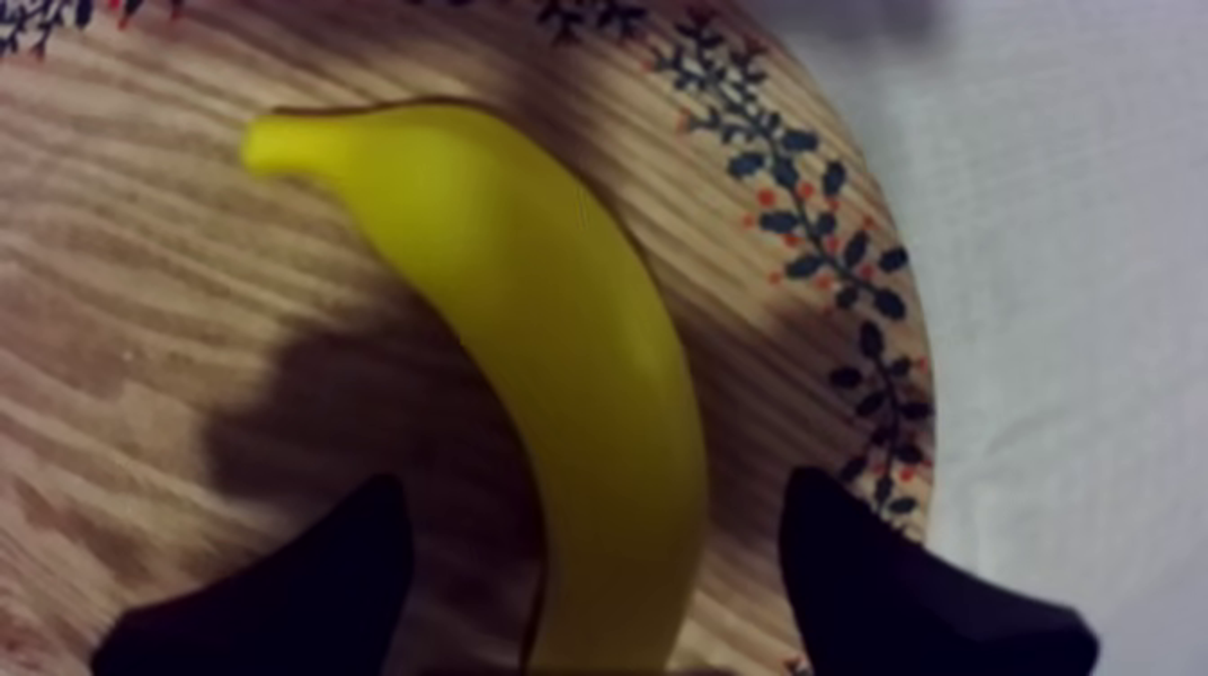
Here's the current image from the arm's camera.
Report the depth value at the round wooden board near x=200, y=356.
12.7cm
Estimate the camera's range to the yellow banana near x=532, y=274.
10.9cm
